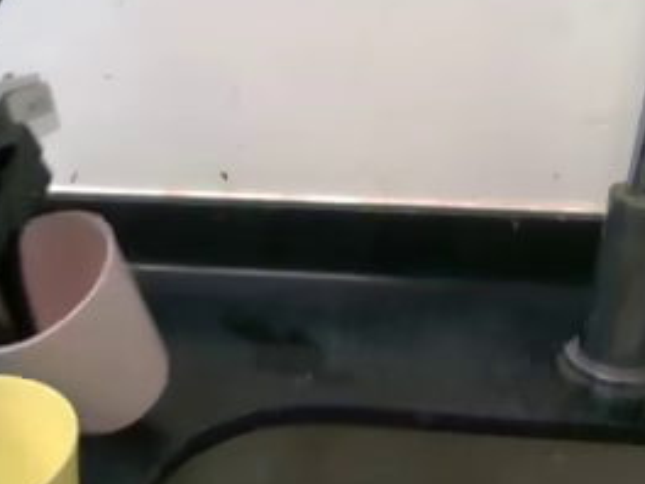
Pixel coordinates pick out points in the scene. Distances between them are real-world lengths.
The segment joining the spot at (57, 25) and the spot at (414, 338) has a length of 279mm.
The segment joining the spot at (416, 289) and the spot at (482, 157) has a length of 89mm.
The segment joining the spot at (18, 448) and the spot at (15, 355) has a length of 38mm.
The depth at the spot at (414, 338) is 447mm.
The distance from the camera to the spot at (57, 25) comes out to 472mm.
